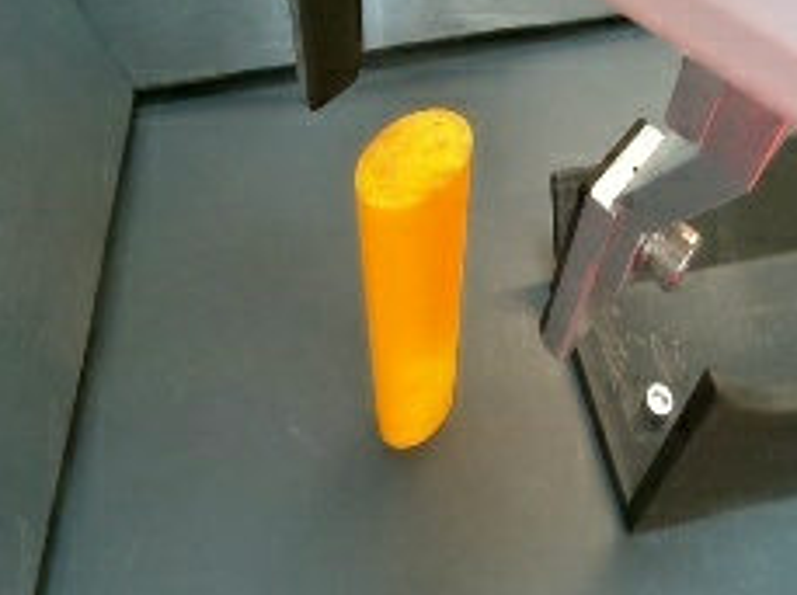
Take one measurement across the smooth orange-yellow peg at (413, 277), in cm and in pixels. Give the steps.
Actual span ≈ 3.0 cm
Endpoints: (363, 274), (461, 281)
Apparent span = sqrt((461 - 363)^2 + (281 - 274)^2) = 98 px
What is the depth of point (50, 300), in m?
0.228
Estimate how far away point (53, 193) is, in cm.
24.7
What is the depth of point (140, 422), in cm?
22.2
